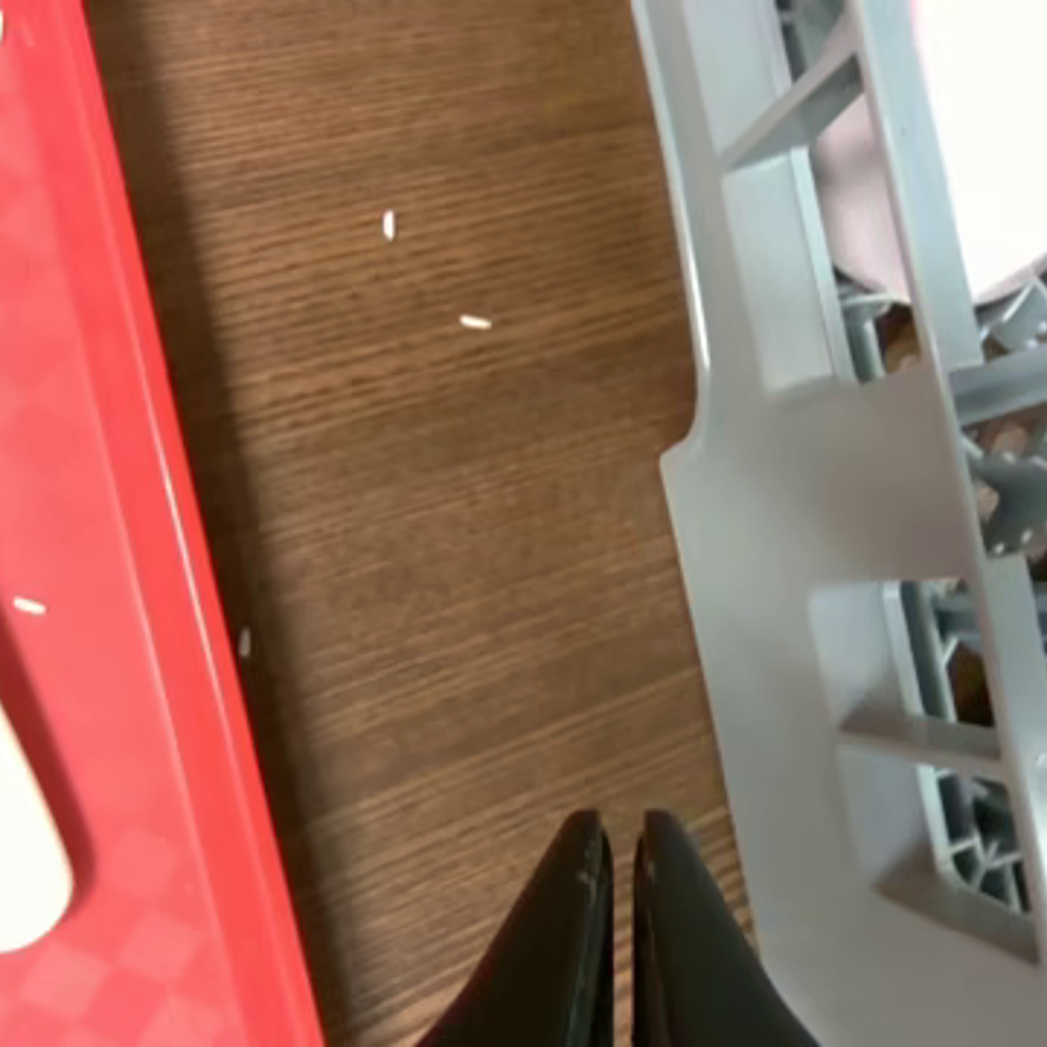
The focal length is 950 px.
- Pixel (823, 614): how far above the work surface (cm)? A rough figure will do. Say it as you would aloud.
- six centimetres
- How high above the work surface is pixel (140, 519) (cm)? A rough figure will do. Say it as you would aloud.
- zero centimetres
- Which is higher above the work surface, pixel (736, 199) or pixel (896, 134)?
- pixel (896, 134)
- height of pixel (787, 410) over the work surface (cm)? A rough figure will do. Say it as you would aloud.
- six centimetres
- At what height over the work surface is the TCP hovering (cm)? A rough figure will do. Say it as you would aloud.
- thirteen centimetres
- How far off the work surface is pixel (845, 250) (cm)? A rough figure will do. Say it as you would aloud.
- six centimetres
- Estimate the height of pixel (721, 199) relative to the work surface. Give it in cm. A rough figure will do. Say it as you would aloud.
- six centimetres
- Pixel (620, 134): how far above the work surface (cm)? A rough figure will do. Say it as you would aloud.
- zero centimetres
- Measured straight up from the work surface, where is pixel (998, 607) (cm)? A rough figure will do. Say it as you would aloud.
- ten centimetres
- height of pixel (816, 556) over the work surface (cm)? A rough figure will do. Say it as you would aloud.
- six centimetres
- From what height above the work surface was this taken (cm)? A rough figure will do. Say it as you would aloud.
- twenty-two centimetres
